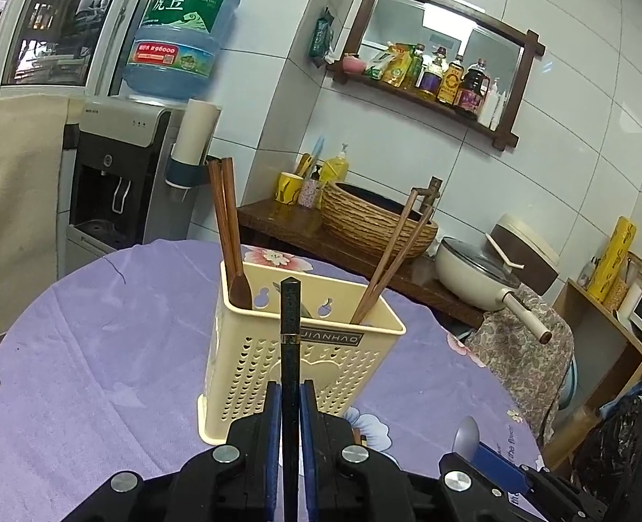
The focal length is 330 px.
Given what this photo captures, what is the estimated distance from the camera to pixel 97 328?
12.64 inches

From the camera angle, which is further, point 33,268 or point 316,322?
point 33,268

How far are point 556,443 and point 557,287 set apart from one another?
0.674 metres

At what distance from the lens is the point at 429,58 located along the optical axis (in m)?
1.054

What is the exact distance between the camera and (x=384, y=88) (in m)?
1.131

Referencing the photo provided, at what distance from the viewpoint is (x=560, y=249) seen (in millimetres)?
1172

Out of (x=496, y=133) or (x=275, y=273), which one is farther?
(x=496, y=133)

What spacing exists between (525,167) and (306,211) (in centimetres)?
91.5

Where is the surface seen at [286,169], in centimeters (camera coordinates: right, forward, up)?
(-13.0, 127.5, 36.4)

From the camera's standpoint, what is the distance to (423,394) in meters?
0.434

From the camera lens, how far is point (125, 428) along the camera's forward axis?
0.229 metres

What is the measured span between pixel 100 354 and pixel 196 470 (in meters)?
0.313

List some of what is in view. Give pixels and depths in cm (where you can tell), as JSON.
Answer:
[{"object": "water dispenser", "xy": [120, 185]}, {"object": "cream perforated utensil caddy", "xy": [300, 357]}, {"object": "purple table", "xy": [92, 373], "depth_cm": 26.3}]

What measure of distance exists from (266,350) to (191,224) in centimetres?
96.4

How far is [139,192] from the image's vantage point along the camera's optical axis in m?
0.764

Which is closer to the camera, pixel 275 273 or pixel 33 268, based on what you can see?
pixel 275 273

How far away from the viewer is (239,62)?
87.9cm

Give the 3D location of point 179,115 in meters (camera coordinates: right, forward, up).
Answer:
(-0.351, 0.744, 0.388)
